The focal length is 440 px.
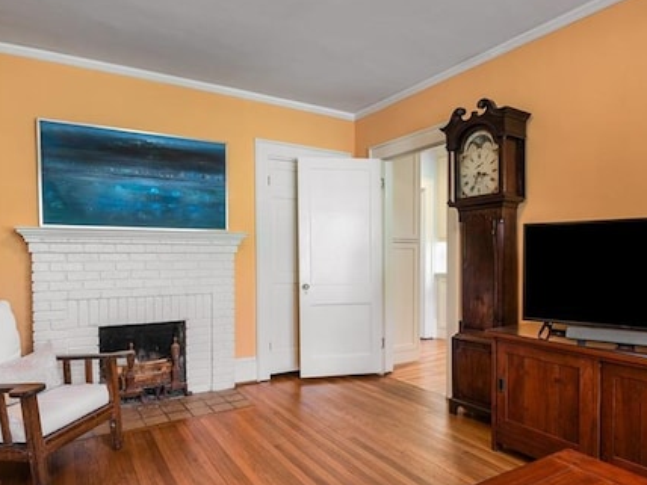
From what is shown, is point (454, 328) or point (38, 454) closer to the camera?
point (38, 454)

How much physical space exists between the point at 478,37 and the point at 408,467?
9.10 feet

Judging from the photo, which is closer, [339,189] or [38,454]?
[38,454]

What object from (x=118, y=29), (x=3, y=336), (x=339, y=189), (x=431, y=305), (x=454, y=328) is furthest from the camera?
(x=431, y=305)

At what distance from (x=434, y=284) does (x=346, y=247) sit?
111 inches

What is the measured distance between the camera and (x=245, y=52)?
10.7 feet

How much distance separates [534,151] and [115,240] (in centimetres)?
308

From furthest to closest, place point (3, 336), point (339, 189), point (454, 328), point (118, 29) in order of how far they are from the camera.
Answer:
point (339, 189)
point (454, 328)
point (118, 29)
point (3, 336)

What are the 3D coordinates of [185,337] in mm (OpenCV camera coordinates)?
(-1163, 805, 3628)

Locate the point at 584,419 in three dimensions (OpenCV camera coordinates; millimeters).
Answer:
(1302, 891, 2234)

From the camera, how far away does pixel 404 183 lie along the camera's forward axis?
4.91 m

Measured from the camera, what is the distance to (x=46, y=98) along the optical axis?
320 centimetres

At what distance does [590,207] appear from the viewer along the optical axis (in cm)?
275

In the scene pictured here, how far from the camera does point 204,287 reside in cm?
374

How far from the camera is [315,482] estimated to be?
7.29ft

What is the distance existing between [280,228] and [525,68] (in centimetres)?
235

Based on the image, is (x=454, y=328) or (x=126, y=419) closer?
(x=126, y=419)

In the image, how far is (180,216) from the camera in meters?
3.65

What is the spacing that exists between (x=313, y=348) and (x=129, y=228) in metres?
1.93

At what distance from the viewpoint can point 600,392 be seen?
7.17 ft

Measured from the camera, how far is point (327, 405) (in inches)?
133

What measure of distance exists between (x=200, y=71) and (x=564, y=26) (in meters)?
2.57

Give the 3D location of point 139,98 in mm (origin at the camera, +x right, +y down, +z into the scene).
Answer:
(-1486, -1150, 3574)
